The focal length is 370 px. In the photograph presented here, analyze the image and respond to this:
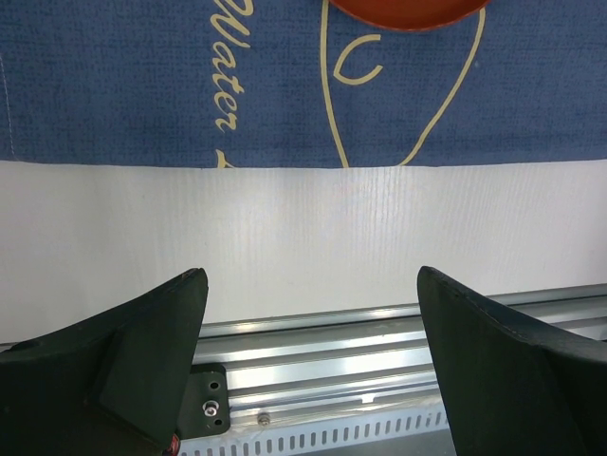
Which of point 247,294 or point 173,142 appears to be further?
point 247,294

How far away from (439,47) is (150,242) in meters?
0.242

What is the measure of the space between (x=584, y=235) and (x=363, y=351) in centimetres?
23.0

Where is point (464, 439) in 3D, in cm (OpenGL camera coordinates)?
(4.4, -6.0, -10.4)

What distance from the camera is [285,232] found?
0.279 metres

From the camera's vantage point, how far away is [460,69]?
259 mm

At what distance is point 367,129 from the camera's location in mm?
260

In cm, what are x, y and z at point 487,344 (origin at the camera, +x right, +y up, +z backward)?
(4.3, -2.8, -8.9)

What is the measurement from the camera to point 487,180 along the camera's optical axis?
0.297 m

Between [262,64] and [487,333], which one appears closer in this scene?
[487,333]

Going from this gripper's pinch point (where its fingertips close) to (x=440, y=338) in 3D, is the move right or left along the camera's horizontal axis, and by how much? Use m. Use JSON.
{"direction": "right", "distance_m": 0.043}

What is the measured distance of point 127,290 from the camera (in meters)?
0.272

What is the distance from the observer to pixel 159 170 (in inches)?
9.69

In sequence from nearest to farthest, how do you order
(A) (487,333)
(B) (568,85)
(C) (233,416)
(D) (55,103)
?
(A) (487,333) → (D) (55,103) → (B) (568,85) → (C) (233,416)

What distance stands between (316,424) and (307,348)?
8.5 centimetres

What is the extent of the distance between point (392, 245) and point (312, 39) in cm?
16.4

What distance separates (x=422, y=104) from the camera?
0.861ft

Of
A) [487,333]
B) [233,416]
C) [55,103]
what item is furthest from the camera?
[233,416]

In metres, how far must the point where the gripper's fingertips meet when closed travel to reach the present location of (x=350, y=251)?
0.150

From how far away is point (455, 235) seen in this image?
31.0 centimetres

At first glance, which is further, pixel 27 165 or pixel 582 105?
pixel 582 105

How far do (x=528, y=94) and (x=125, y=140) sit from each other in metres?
0.288

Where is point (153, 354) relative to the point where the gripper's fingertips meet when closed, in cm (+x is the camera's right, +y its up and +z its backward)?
(-4.3, -1.5, 4.9)

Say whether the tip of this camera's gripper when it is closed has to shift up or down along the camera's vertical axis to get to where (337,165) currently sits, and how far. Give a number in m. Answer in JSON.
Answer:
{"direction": "up", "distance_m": 0.064}

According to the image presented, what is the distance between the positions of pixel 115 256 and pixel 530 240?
342 mm

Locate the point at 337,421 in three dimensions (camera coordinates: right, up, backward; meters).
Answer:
(0.028, -0.183, -0.350)

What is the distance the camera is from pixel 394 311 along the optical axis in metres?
0.326
